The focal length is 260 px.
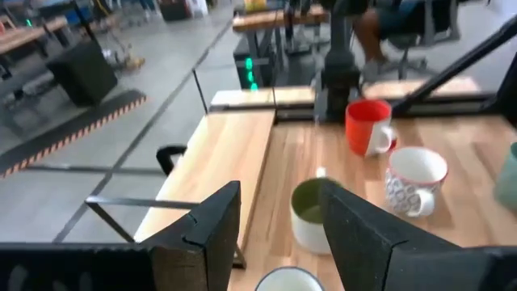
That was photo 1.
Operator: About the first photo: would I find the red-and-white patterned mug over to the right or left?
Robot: right
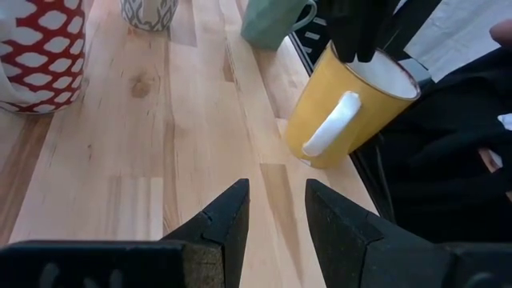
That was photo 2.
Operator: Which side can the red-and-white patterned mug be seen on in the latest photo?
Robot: left
